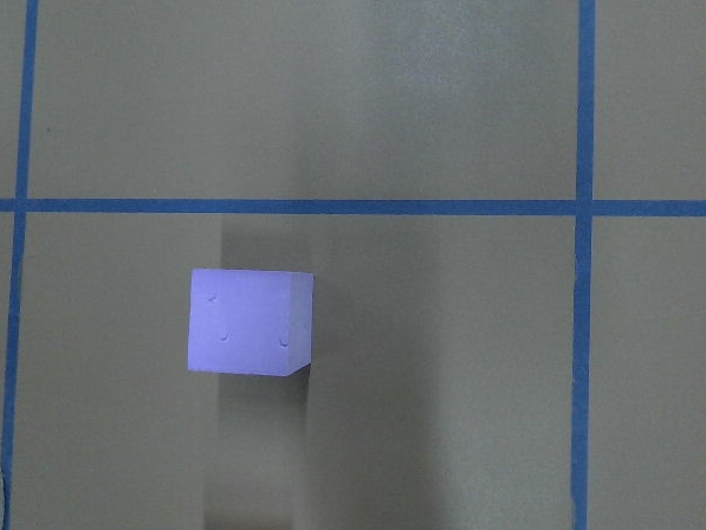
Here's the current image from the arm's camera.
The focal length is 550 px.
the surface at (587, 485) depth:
0.343 m
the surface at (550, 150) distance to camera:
0.353 m
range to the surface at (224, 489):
0.378 m
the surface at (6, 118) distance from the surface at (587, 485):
0.487 m
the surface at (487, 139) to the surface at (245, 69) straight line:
0.176 m
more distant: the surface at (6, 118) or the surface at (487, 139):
the surface at (6, 118)
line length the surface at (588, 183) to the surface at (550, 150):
0.032 m
